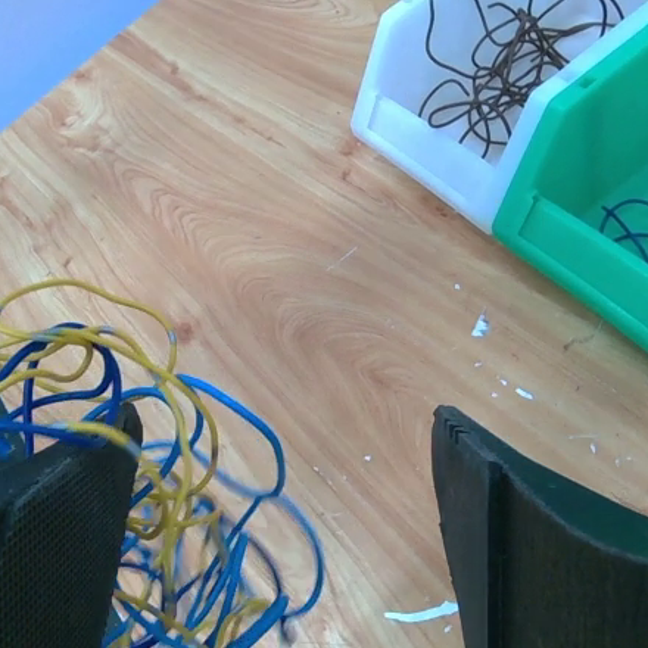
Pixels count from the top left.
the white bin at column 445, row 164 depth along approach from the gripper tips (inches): 7.8
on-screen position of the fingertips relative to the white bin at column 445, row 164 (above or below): below
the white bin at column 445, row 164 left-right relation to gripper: right
